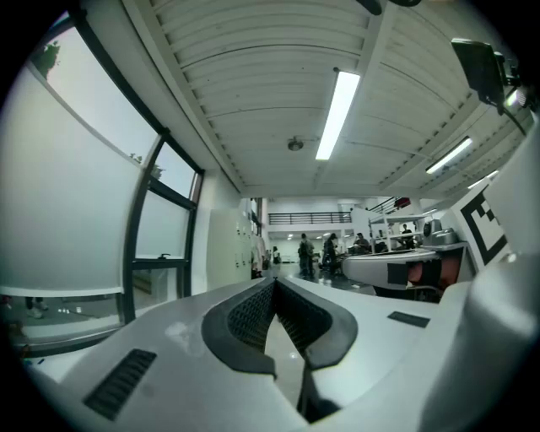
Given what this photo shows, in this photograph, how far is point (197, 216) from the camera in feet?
4.242

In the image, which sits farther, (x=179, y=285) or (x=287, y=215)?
(x=287, y=215)

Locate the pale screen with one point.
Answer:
(67, 202)

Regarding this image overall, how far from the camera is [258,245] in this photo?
2053 mm

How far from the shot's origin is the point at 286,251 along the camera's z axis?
9.057 ft

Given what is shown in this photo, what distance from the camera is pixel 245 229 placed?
1504 millimetres

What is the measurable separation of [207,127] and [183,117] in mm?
261

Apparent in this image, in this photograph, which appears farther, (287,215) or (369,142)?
(287,215)

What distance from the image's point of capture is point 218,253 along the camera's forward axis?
3.934 ft

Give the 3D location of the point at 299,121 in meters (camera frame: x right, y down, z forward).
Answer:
(0.277, -0.988, 1.151)

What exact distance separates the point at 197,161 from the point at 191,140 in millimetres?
304

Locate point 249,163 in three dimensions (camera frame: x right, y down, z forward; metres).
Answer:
(-0.333, -0.739, 1.730)

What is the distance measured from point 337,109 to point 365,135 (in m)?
0.747

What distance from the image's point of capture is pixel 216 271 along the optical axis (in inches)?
45.49

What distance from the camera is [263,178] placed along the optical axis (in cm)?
207.0

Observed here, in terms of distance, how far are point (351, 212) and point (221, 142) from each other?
2894 mm

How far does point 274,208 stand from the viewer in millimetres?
2917

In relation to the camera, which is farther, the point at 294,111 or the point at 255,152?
the point at 255,152
